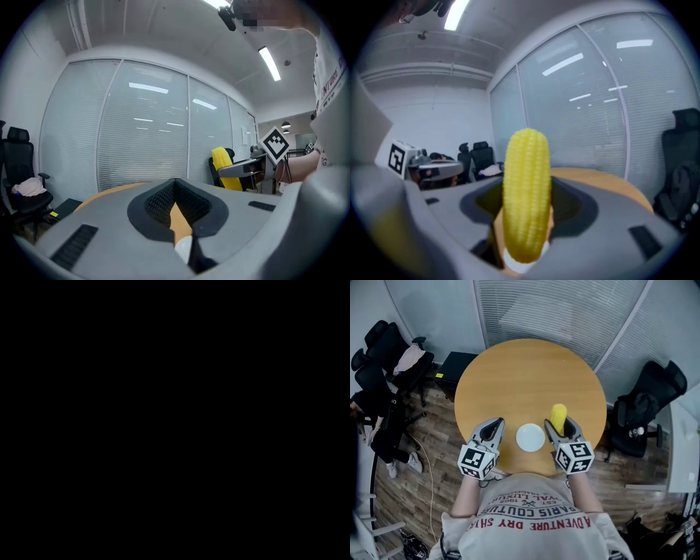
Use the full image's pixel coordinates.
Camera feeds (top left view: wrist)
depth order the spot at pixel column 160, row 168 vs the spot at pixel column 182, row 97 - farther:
spot at pixel column 182, row 97
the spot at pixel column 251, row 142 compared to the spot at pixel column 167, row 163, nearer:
spot at pixel column 167, row 163
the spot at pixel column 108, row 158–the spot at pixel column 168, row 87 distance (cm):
114.1
